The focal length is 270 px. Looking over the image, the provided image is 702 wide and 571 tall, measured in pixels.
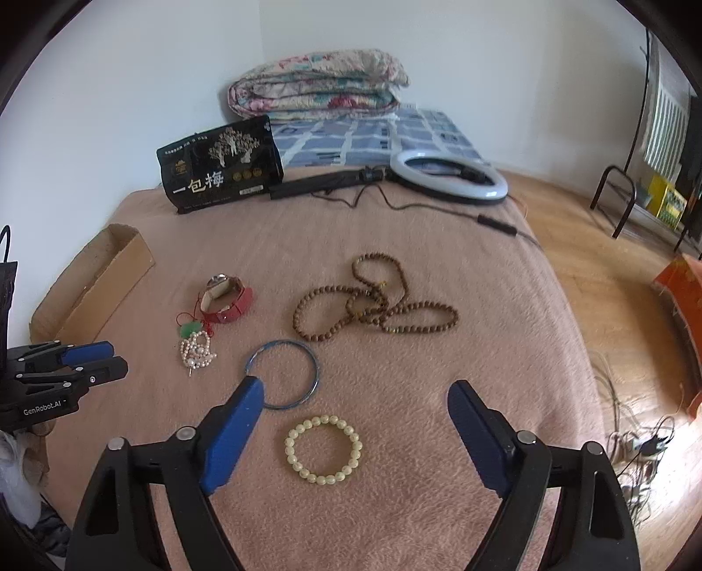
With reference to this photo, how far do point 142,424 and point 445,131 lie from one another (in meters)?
1.16

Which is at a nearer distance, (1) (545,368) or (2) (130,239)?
(1) (545,368)

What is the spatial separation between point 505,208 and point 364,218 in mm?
277

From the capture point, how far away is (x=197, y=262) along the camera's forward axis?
1.121ft

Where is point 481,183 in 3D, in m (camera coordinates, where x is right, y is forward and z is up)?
(0.272, 0.482, 0.256)

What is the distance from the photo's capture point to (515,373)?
8.89 inches

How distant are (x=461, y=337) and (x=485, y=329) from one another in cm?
3.2

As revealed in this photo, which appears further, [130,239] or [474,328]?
[130,239]

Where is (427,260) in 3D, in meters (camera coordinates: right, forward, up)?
(0.094, 0.328, 0.057)

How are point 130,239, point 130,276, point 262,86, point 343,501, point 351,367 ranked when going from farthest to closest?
point 262,86
point 130,239
point 130,276
point 351,367
point 343,501

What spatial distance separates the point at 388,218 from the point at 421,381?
25.6 cm

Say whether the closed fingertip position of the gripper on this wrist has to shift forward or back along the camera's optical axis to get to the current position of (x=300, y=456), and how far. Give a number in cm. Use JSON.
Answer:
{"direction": "forward", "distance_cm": 6.1}

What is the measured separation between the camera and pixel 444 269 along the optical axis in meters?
0.32

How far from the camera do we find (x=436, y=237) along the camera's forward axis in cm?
36.0

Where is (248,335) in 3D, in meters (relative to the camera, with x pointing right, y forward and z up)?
(-0.107, 0.263, -0.031)

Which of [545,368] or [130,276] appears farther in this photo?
[130,276]

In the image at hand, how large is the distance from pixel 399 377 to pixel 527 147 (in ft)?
5.74

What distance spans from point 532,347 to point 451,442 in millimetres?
138

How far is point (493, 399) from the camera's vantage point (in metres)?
0.21

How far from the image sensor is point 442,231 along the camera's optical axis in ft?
1.21

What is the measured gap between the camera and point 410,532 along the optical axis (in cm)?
14.6

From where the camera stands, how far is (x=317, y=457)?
189 millimetres

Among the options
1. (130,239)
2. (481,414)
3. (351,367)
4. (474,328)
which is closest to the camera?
(481,414)

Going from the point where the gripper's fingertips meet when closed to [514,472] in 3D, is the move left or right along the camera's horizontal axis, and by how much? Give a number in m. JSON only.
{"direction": "right", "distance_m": 0.045}

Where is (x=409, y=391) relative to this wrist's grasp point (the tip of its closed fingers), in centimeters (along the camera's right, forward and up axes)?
(4.8, 9.4, -3.8)

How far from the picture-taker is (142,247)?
0.31 meters

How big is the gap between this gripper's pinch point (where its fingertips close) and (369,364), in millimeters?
112
